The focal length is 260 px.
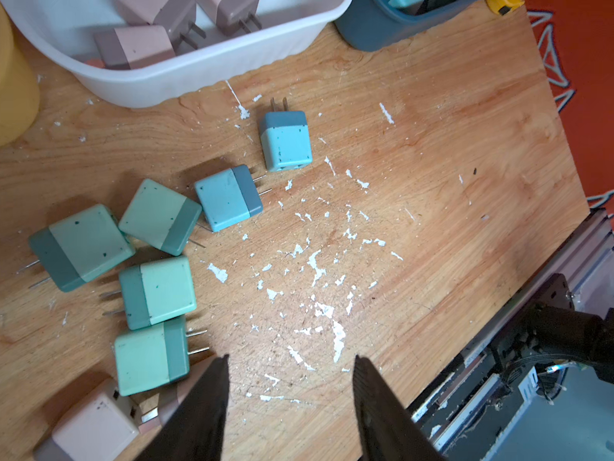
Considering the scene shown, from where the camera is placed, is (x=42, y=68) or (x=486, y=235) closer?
(x=42, y=68)

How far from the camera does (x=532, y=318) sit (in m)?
0.41

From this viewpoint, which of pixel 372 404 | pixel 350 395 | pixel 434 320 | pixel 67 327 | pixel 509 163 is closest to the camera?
pixel 372 404

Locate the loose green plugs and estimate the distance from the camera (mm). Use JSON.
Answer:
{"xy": [157, 291], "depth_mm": 178}

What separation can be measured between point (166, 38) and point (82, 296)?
185mm

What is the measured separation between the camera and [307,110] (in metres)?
0.27

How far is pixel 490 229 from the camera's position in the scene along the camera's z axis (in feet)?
1.27

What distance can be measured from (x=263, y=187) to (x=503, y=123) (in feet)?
1.31

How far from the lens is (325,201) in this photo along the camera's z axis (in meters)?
0.27

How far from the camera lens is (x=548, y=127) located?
0.47 m

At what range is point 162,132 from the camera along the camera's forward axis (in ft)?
0.68

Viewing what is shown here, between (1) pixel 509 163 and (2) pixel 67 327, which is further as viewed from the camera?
(1) pixel 509 163

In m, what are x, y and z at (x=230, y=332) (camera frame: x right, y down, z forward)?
(-0.068, 0.084, 0.225)

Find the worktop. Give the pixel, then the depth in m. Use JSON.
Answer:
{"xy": [434, 160], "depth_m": 0.346}

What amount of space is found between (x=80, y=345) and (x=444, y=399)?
38.9 cm

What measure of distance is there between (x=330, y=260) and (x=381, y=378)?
0.616ft

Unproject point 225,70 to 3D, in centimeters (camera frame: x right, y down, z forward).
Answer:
(-6.7, -12.2, 20.3)

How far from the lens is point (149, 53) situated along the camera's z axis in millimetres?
166

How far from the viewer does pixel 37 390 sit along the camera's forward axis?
0.17 metres
